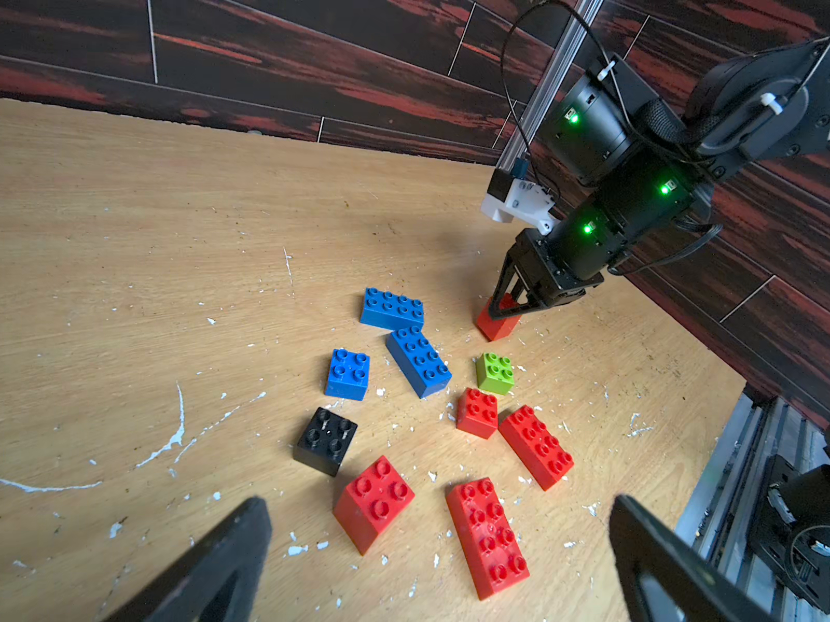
the red square forward distance from tips along the approach axis (cm): 7.3
the red square lateral offset from the jaws (cm; positive means right): -3.1
